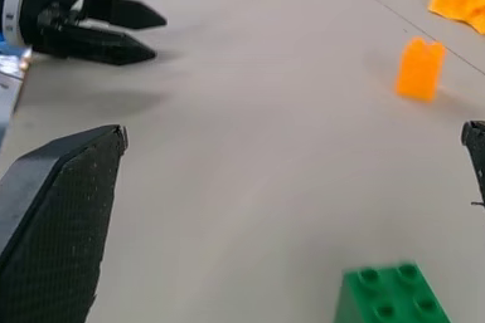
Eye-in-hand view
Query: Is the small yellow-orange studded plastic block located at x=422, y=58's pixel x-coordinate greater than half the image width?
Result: yes
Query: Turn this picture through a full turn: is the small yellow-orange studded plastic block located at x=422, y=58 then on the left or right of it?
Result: right
